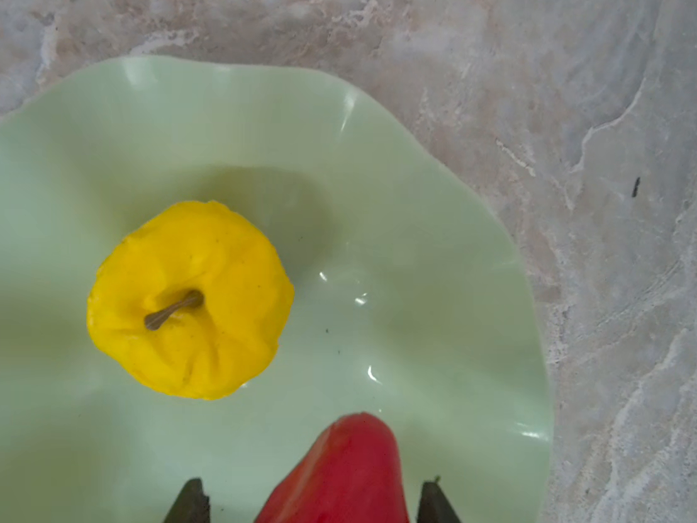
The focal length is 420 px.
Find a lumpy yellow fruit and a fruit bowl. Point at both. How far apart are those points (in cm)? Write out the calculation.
Lumpy yellow fruit: at (199, 248), depth ≈ 13.8 cm
Fruit bowl: at (11, 466), depth ≈ 15.6 cm
Offset in the image plane ≈ 10.6 cm
Depth offset = 15.6 - 13.8 = 1.8 cm
Total distance = √(offset in the image plane² + depth offset²) = √(10.6² + 1.8²) = 10.8 cm
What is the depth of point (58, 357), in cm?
16.9
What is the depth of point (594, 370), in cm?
22.3
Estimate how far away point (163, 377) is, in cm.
13.6
